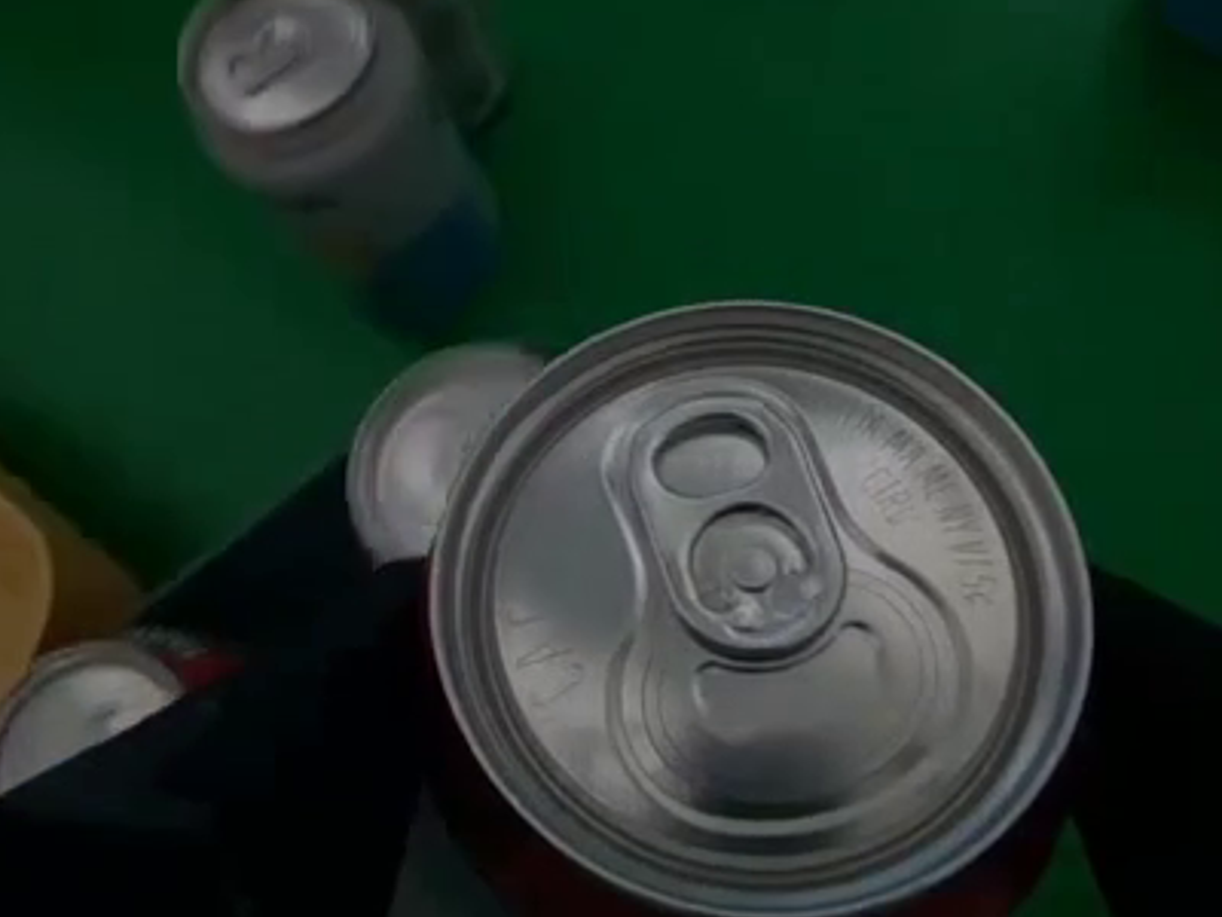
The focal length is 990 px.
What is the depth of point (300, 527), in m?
0.251
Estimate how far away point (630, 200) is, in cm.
37.8
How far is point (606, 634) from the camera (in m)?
0.088
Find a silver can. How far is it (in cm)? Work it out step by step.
Location: (762, 612)
Edge pixels: (432, 612), (1089, 612)
Span in pixels = 1089 − 432 = 657 px
True span ≈ 5.9 cm
Depth = focal length × true span / span in pixels = 990 × 5.9 / 657 = 8.9 cm
